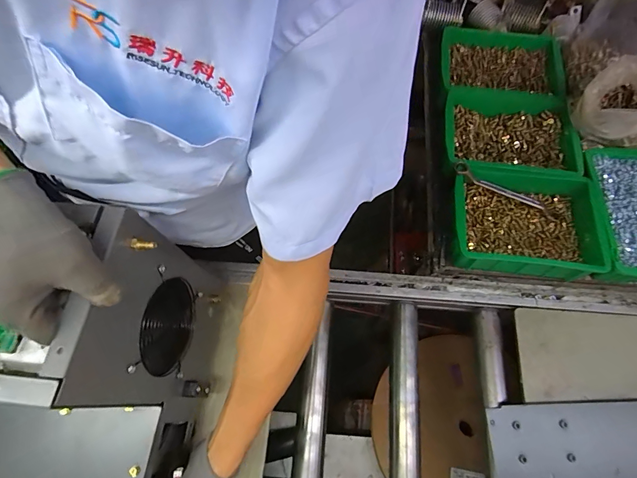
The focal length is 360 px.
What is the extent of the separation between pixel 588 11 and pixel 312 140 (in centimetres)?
88.2

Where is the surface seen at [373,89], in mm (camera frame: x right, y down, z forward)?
(29, -77, 187)

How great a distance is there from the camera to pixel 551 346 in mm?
593

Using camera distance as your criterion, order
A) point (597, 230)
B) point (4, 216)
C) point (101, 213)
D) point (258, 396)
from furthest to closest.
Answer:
point (597, 230), point (258, 396), point (101, 213), point (4, 216)

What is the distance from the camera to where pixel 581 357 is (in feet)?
1.901

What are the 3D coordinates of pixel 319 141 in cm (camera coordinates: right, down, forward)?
(0.1, -5.5, 20.5)

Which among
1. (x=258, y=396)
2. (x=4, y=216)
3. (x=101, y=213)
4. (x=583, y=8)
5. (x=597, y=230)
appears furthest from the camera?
(x=583, y=8)

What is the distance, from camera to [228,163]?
0.262 meters

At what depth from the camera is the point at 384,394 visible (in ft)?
2.488

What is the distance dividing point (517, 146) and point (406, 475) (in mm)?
624

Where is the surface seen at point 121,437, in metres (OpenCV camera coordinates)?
(-0.220, 0.223, 0.420)

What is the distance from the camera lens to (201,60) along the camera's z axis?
192mm

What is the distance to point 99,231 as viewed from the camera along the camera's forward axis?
343 millimetres

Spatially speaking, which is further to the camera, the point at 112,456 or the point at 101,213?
the point at 112,456

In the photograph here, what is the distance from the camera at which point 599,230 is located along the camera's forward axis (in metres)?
0.592

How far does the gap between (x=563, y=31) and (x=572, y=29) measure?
0.016m

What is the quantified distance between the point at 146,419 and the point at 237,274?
280mm

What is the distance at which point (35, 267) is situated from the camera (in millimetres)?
280

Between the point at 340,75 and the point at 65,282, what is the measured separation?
258 mm

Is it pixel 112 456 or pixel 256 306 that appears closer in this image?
pixel 256 306

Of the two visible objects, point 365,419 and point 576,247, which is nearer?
point 576,247

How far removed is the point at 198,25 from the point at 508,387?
0.638 m

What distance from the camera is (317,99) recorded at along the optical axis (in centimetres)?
18.6
